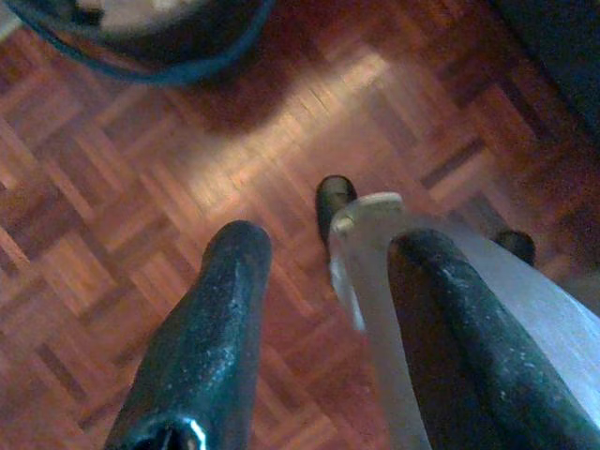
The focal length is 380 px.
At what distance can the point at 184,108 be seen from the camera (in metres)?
0.620

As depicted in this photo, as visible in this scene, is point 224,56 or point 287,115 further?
point 287,115

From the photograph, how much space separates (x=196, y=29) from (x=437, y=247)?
378mm

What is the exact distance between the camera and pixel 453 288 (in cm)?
7.0

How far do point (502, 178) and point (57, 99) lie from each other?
2.458 feet

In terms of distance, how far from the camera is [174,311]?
6.6 centimetres

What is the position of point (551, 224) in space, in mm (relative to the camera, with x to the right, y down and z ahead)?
(420, -5, 613)

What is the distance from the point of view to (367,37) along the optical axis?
605mm

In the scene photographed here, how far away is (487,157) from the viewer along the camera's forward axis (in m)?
0.610

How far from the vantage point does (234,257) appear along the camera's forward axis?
77 mm

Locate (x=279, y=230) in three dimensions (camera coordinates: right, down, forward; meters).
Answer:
(-0.032, 0.005, 0.627)

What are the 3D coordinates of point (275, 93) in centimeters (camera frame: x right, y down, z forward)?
(-3.8, -21.9, 61.3)

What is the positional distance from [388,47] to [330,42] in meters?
0.095

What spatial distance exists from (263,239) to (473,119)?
0.617 m

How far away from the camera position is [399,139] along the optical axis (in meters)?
0.613

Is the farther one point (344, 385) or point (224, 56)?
point (344, 385)

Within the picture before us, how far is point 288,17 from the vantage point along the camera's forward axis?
606mm

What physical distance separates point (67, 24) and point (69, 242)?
409 mm

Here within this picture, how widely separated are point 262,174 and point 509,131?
1.347 feet

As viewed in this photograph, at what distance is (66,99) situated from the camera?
62.3 cm
